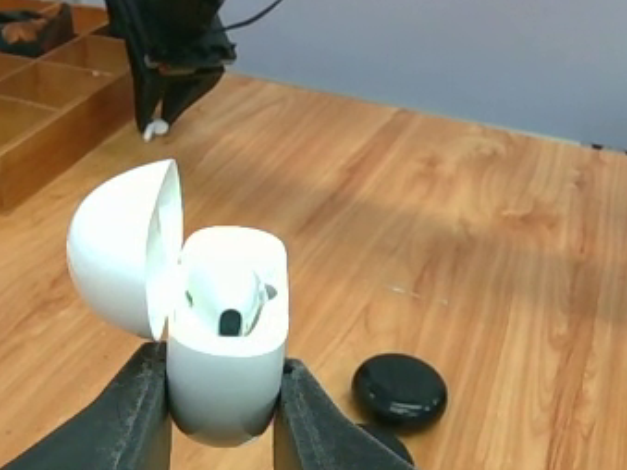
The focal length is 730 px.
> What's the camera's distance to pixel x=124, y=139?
62.8cm
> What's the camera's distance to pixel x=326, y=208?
55.9cm
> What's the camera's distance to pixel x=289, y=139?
65.5cm
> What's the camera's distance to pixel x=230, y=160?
61.4cm
